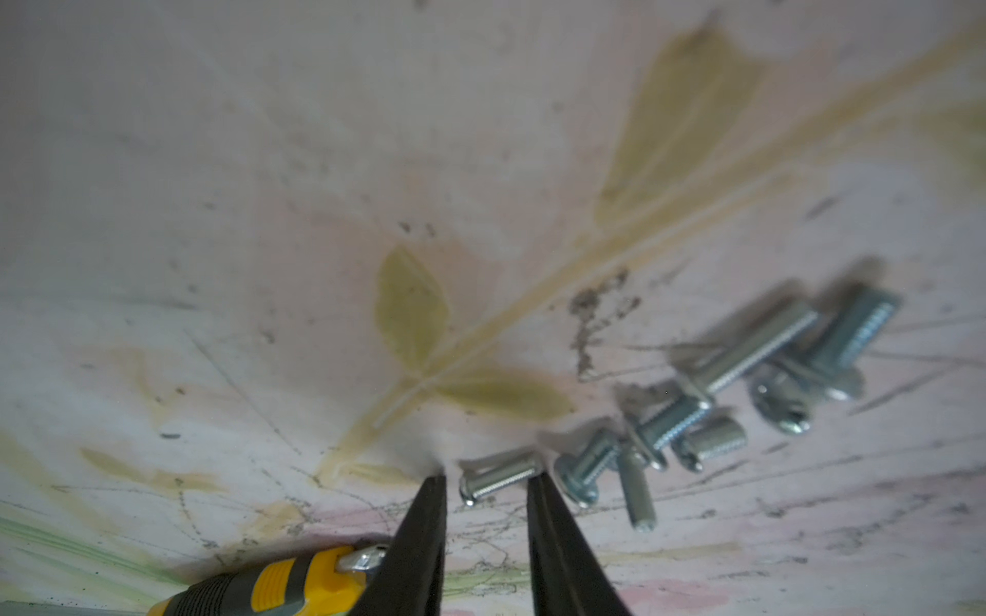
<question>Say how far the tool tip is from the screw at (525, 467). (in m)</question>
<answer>Around 0.015 metres</answer>
